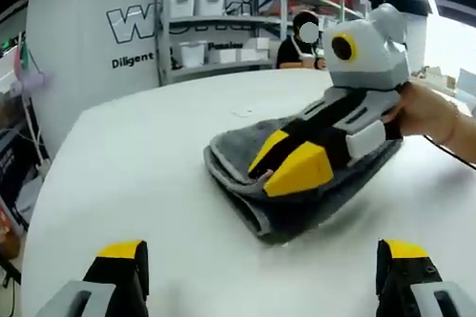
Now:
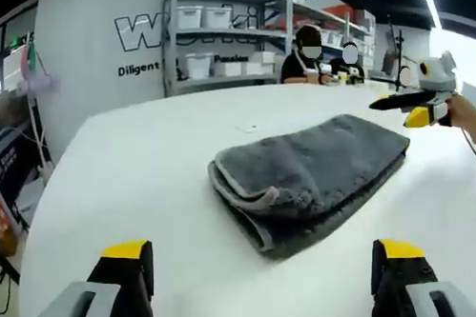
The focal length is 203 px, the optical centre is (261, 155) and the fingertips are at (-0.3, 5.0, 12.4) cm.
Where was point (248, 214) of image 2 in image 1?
[245, 198]
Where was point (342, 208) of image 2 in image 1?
[341, 190]
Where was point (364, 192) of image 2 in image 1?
[363, 175]
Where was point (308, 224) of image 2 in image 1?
[306, 207]
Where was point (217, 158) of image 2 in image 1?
[213, 143]
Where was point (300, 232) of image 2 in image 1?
[298, 216]
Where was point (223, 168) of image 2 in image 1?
[219, 152]
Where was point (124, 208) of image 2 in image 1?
[120, 200]
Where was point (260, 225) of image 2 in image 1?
[257, 208]
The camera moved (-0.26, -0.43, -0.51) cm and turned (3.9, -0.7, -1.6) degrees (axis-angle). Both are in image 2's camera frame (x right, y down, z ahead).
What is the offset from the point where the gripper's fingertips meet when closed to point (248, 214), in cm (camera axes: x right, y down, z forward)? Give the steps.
Same point in image 1: (245, 198)
Lens distortion: small
Corrected for the turn = (245, 198) rotated by (-3.9, 0.7, 1.6) degrees = (246, 212)
Shift in x = 246 - 248 = -2 px, too small to triangulate
Depth by eye ~ 17.7 cm
Right of the camera ~ -1.2 cm
Down from the camera ~ 5.4 cm
From the fingertips = (right, down, depth) - fingertips = (-1.2, 5.4, 17.7) - (-0.3, 5.0, 12.4) = (-0.9, 0.4, 5.3) cm
Would the fingertips close on that exact spot? no
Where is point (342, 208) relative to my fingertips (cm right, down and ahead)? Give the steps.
Same point in image 1: (341, 190)
Lens distortion: small
Corrected for the turn = (341, 190) rotated by (-3.9, 0.7, 1.6) degrees = (344, 207)
Shift in x = 344 - 342 = 2 px, too small to triangulate
Depth by eye ~ 20.9 cm
Right of the camera ~ 9.1 cm
Down from the camera ~ 5.9 cm
From the fingertips = (right, down, depth) - fingertips = (9.1, 5.9, 20.9) - (-0.3, 5.0, 12.4) = (9.4, 0.9, 8.5) cm
Would the fingertips close on that exact spot? no
